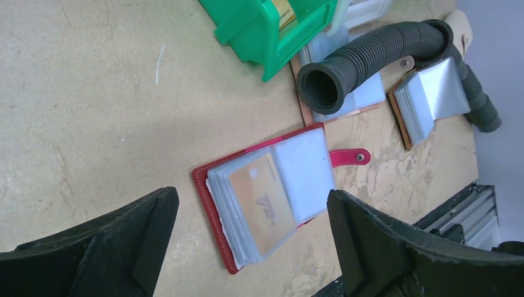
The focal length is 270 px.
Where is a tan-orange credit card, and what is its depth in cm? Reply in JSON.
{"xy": [255, 180], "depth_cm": 25.1}
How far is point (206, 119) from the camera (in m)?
0.246
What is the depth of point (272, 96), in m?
0.287
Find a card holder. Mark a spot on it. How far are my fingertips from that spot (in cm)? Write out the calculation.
Where the fingertips would meet: pixel (252, 194), depth ≈ 14.8 cm
Card holder: pixel (313, 161), depth ≈ 28.9 cm
Forward = object depth - fingertip depth = 28.9 - 14.8 = 14.1 cm
Right of the fingertips ≈ 5.9 cm
Down from the fingertips ≈ -1.2 cm
Distance = √(forward² + right² + down²) = √(14.1² + 5.9² + (-1.2)²) = 15.3 cm
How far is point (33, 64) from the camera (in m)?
0.179
